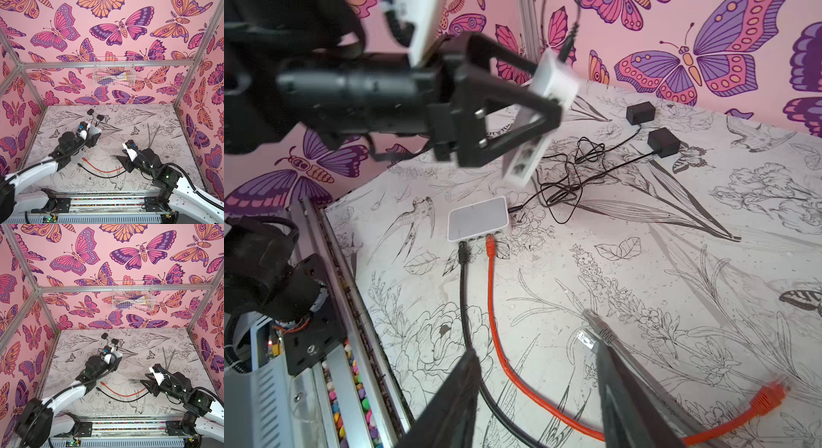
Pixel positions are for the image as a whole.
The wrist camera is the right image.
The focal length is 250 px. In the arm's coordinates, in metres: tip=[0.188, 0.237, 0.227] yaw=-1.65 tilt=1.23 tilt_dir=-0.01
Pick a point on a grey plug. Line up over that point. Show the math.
Grey plug: pixel (590, 340)
Spot straight below the gripper: (573, 428)
Gap right in the picture ~ 0.027 m
Gap up in the picture ~ 0.074 m
Picture right, in the arm's axes = (cos(yaw), sin(yaw)) = (cos(-1.65), sin(-1.65)) = (-0.079, -0.997)
Picture up, in the arm's axes = (-sin(yaw), cos(yaw)) = (0.997, -0.079)
Move = gap right * picture right + gap up * picture up = 0.027 * (-0.079, -0.997) + 0.074 * (0.997, -0.079) = (0.072, -0.033) m
Target = tip + move = (0.188, 0.237) + (0.072, -0.033) = (0.260, 0.204) m
Distance to move = sqrt(0.072**2 + (-0.033)**2) = 0.079 m
Lined up already (within 0.02 m)? 0.079 >= 0.02, so no
